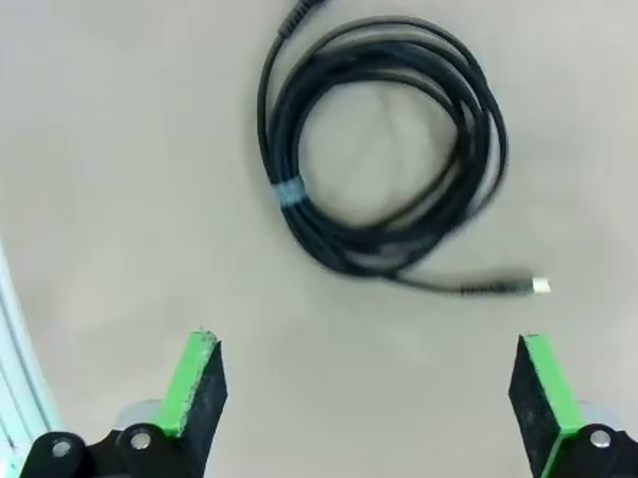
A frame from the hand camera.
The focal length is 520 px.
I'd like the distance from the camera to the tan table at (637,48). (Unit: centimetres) 27.4 centimeters
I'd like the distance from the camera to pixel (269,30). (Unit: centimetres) 25.7 centimeters
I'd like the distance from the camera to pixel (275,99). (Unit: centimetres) 26.6 centimeters
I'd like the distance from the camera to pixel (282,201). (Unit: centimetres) 26.4 centimeters
